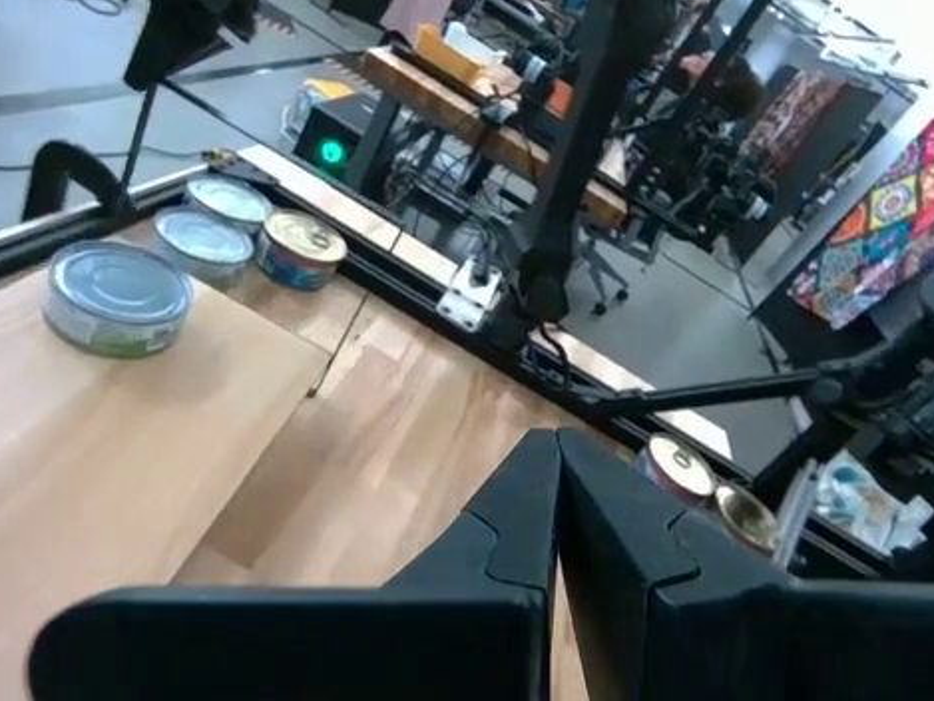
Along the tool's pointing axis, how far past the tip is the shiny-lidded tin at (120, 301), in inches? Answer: 11.9 inches
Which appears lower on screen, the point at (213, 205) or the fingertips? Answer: the fingertips
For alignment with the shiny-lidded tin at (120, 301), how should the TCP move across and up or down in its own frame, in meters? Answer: left by 0.258 meters; down by 0.058 meters
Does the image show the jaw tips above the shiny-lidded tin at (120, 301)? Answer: no
